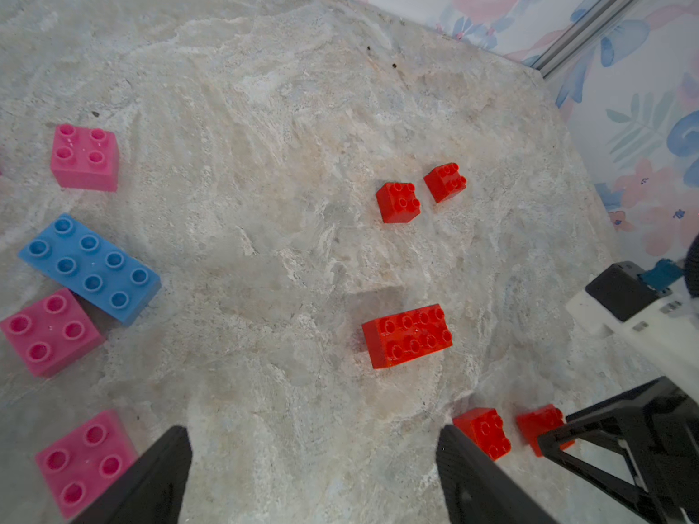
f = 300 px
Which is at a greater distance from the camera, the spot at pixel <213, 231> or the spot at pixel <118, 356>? The spot at pixel <213, 231> is the more distant one.
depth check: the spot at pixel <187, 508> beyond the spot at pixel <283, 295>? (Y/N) N
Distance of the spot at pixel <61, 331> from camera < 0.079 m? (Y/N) N
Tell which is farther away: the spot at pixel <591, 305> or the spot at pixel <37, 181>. The spot at pixel <591, 305> is further.
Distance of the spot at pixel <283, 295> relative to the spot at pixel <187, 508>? ~0.132 m
